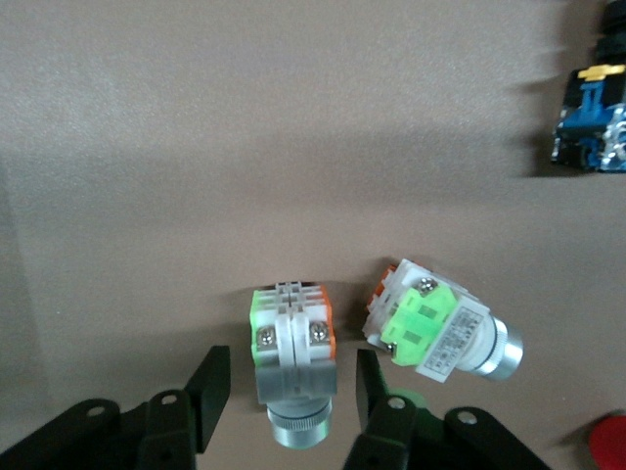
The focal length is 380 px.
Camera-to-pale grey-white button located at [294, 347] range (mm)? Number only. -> 136
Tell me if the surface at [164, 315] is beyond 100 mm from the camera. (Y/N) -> Y
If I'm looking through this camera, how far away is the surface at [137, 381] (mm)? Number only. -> 171
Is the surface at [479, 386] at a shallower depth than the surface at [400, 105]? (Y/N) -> N
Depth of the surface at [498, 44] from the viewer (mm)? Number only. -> 149
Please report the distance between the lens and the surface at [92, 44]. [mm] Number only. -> 136
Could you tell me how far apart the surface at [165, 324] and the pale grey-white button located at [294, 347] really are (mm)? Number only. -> 66
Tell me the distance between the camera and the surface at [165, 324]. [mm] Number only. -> 166
